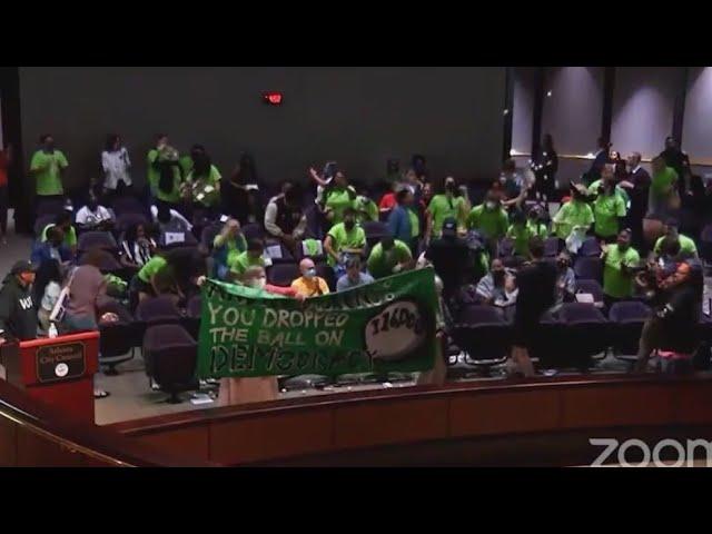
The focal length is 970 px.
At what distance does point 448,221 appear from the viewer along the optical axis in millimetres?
11125

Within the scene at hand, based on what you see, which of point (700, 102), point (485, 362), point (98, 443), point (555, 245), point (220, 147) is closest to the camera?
point (98, 443)

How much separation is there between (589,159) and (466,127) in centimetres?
509

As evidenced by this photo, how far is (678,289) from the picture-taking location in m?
8.85

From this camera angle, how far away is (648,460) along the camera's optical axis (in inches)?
340

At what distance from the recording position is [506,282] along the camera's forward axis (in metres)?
10.8

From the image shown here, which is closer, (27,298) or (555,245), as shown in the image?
(27,298)

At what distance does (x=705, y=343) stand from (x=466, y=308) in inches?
99.2

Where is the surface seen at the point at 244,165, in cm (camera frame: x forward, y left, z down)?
(1485, 171, -156)

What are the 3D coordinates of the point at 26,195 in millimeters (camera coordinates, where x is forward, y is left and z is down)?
(16297, 5532, -1203)

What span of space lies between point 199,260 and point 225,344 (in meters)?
3.02

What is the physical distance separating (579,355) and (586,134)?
14.0 meters

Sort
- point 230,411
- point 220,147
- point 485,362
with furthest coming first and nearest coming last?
1. point 220,147
2. point 485,362
3. point 230,411

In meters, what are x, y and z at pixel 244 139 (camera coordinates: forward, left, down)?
(17.52, 2.02, -2.30)

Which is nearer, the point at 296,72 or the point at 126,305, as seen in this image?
the point at 126,305

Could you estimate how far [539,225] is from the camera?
1263 cm

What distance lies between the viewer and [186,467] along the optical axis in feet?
12.1

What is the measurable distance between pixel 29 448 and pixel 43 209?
1049 cm

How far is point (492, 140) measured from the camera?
1941 cm

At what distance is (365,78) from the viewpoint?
1827 cm

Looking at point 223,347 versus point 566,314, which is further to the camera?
point 566,314

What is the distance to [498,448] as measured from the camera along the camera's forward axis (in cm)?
849

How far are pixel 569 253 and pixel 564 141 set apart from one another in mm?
11874
